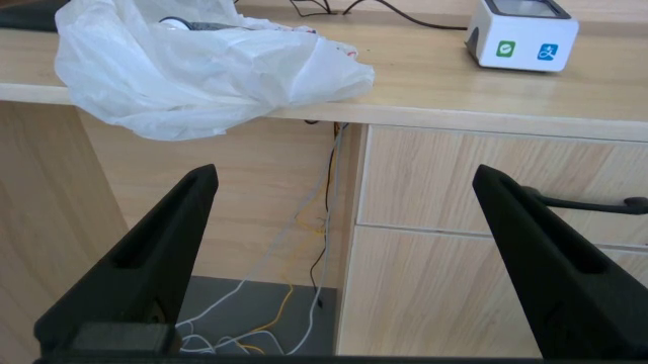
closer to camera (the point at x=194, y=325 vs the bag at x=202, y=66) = bag at x=202, y=66
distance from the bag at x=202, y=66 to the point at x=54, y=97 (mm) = 218
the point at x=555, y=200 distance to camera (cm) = 33.7
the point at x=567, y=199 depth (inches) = 13.9
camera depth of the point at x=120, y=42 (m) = 0.253
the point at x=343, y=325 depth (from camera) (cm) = 53.0
